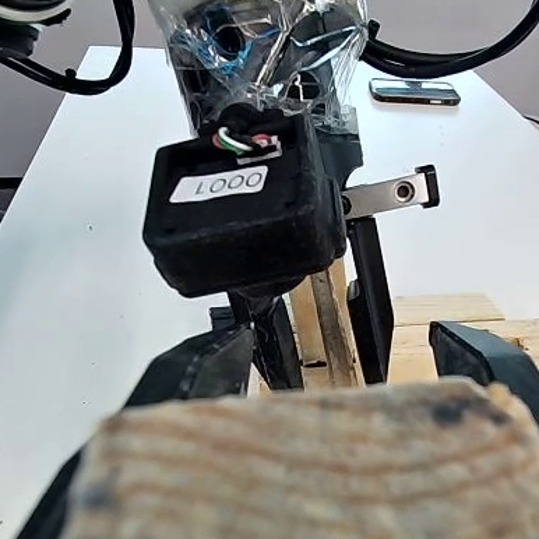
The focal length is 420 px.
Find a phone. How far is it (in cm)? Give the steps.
Position in the image: (402, 91)
Edges: (370, 90), (458, 94)
Apparent size = √((458 − 370)² + (94 − 90)²) = 88 px
Actual size ≈ 14.6 cm
Depth = focal length × actual size ÷ apparent size = 420 × 14.6 ÷ 88 = 69.7 cm
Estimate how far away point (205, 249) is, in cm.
9.9
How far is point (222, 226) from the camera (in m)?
0.097
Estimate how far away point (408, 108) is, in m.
0.666
